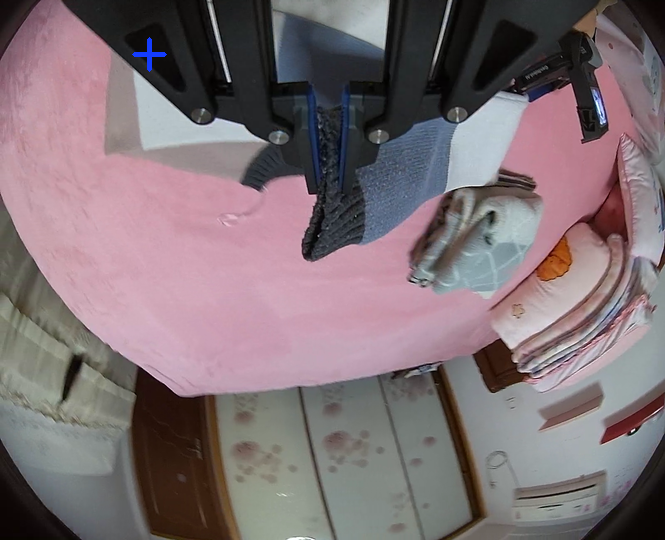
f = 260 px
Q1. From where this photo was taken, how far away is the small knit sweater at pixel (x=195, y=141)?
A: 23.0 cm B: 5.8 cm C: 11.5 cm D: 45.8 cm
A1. A

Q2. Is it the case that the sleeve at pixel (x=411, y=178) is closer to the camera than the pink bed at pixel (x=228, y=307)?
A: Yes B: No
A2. A

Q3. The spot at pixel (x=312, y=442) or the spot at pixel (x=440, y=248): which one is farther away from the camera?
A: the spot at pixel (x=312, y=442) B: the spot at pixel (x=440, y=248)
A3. A

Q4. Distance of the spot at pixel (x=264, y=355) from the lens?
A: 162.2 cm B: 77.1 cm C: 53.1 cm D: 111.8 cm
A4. B

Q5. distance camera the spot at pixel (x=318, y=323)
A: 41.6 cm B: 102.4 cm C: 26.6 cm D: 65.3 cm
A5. D

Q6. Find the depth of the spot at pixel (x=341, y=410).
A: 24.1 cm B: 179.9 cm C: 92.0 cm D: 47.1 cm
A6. B

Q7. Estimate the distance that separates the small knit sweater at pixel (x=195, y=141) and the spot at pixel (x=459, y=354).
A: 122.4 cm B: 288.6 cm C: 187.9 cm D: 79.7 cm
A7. C

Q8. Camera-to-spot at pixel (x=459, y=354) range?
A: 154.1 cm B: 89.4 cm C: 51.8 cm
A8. A

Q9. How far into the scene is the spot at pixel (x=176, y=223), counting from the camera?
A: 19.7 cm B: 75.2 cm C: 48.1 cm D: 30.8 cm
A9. D

